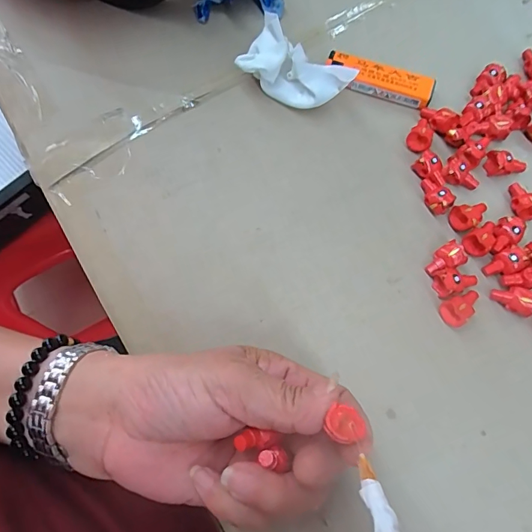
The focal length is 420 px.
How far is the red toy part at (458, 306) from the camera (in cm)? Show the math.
Opposite edges: (438, 312), (478, 296)
Physical size ≈ 2.7 cm
Size in pixels = √((478 - 438)² + (312 - 296)²) = 43 px
Distance from the camera = focal length × physical size / size in pixels = 420 × 2.7 / 43 = 26.4 cm
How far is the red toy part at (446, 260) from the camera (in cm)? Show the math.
Opposite edges: (424, 269), (464, 249)
Physical size ≈ 2.8 cm
Size in pixels = √((464 - 424)² + (269 - 249)²) = 45 px
Distance from the camera = focal length × physical size / size in pixels = 420 × 2.8 / 45 = 26.1 cm
